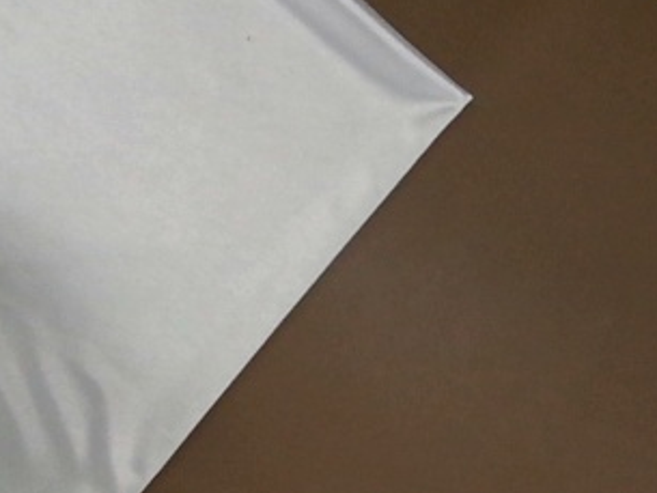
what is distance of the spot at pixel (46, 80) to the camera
~587 millimetres.
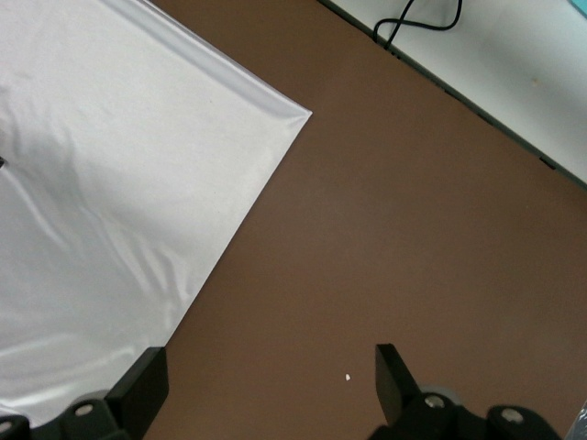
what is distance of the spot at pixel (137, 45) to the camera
~564 millimetres.
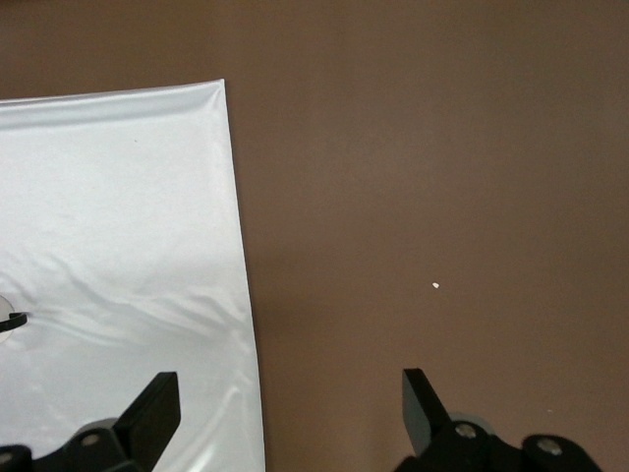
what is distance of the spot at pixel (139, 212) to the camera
~601 millimetres.
